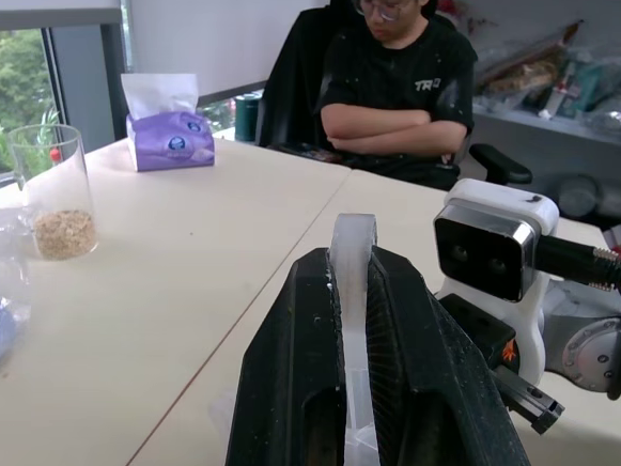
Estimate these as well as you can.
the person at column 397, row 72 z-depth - 1.06 m.
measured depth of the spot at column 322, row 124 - 1.18 m.
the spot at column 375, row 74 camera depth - 1.07 m.
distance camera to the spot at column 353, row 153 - 1.12 m.
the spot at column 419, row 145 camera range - 1.06 m.
